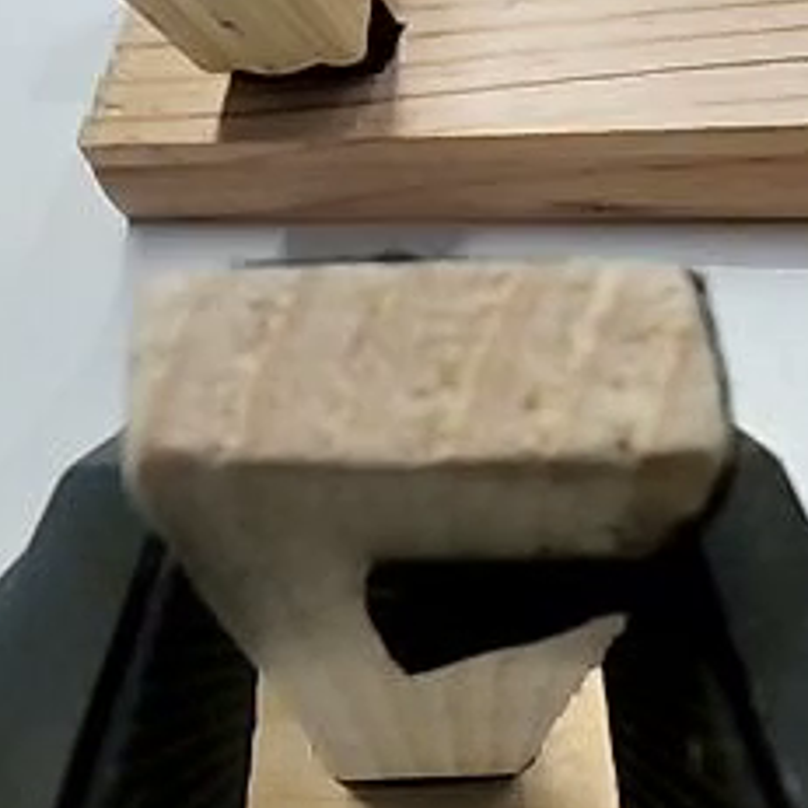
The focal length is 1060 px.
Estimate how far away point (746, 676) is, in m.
0.061
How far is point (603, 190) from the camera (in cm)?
19.9
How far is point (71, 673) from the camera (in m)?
0.061
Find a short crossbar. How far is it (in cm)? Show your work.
Pixel: (424, 445)
Endpoints: (153, 529), (702, 511)
Size in the image = sqrt((702 - 153)**2 + (529 - 511)**2) = 549 px
Actual size ~ 3.1 cm
Distance = focal length * actual size / size in the image = 1060 * 3.1 / 549 = 6.0 cm
